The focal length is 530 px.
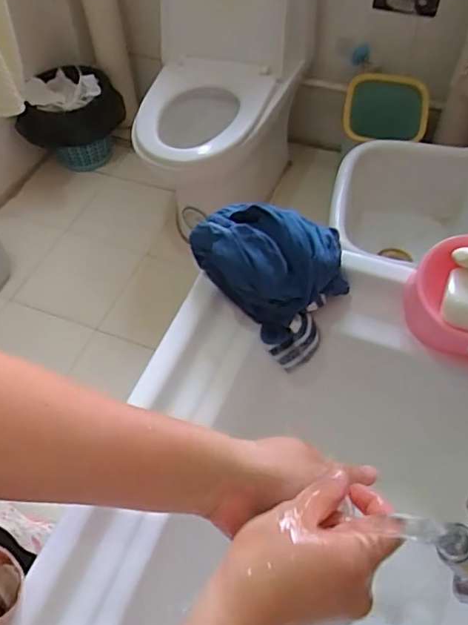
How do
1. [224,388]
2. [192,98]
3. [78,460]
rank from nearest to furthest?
[78,460], [224,388], [192,98]

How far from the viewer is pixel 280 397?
1.842ft

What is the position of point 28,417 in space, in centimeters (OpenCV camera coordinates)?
(-12.0, 6.1, 30.5)

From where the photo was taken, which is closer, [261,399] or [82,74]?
[261,399]

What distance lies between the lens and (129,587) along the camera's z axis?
0.430 meters

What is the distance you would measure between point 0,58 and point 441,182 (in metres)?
1.142

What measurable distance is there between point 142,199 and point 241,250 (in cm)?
140.0

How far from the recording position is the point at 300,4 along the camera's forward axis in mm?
1468

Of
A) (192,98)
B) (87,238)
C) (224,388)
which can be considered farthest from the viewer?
(87,238)

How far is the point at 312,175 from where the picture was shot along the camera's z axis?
205.1 cm

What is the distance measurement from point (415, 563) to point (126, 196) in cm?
156.9

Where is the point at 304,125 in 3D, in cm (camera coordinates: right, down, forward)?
(25.6, -67.5, 190.5)

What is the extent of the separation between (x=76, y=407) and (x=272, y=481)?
0.132 meters

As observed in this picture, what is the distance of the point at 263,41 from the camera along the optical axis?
1587mm

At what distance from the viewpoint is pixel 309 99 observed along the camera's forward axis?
1802 millimetres

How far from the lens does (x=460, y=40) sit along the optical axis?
1.535 m

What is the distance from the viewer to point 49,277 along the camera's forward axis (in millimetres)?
1797

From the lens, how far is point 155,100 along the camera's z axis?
1.553m

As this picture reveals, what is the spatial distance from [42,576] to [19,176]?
1.706 metres

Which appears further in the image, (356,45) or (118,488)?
(356,45)

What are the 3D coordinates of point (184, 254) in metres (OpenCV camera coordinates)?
(-0.163, -0.188, 1.714)

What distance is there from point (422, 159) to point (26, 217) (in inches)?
50.95
